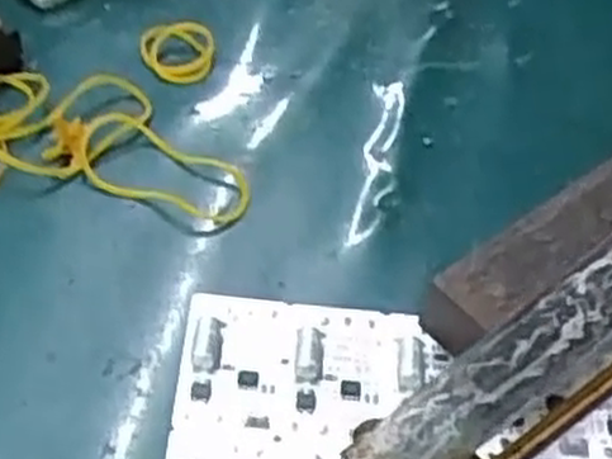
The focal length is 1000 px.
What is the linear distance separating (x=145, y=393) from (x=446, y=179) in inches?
4.41

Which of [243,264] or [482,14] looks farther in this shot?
[482,14]

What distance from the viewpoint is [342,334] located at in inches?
10.12

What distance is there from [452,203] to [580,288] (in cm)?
14.0

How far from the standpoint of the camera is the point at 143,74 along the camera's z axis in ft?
1.051

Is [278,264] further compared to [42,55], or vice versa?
[42,55]

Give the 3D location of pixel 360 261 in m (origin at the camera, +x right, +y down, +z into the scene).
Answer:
(0.015, 0.009, 0.275)

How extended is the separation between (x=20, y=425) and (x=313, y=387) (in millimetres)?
70

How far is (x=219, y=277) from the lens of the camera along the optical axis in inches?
10.57

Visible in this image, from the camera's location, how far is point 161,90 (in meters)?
0.316

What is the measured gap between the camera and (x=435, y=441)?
156 mm

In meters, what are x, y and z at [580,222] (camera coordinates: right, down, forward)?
(0.070, -0.002, 0.255)

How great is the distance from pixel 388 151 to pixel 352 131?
0.013 metres

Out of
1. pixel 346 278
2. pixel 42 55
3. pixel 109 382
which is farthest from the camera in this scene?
pixel 42 55

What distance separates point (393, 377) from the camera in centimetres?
24.8

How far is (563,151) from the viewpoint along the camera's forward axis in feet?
1.017

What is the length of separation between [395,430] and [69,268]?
13.7cm

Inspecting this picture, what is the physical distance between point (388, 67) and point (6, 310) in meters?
0.145

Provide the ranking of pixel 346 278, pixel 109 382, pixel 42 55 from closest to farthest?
pixel 109 382, pixel 346 278, pixel 42 55

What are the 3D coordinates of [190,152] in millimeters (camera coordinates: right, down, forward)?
(-34, -23, 298)

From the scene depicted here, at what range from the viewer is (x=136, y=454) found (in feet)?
0.761

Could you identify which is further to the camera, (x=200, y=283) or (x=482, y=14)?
(x=482, y=14)

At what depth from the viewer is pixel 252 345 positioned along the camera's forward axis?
0.828 ft
